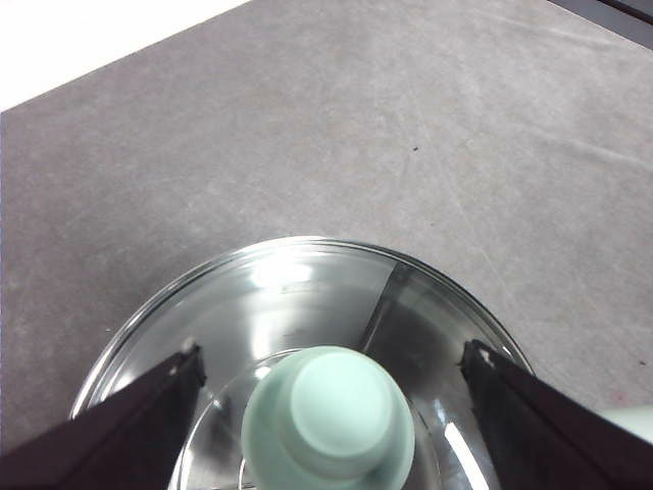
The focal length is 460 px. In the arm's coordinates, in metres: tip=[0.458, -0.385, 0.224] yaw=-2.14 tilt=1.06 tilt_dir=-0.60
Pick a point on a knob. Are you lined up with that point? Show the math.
Knob: at (329, 418)
Going straight down, the gripper lands at: (337, 357)
Error right in the image ≈ -0.002 m
Error up in the image ≈ -0.015 m
Image right, in the arm's axes = (cos(yaw), sin(yaw)) = (cos(-2.14), sin(-2.14)) = (-0.539, -0.842)
Image up, in the arm's axes = (-sin(yaw), cos(yaw)) = (0.842, -0.539)
Move = error right × image right + error up × image up = -0.002 × (-0.539, -0.842) + (-0.015) × (0.842, -0.539) = (-0.012, 0.010) m
Target = tip + move = (0.458, -0.385) + (-0.012, 0.010) = (0.446, -0.375) m
Distance to move = √((-0.012)² + 0.010²) = 0.016 m
Lined up (within 0.02 m)? 0.016 < 0.02, so yes
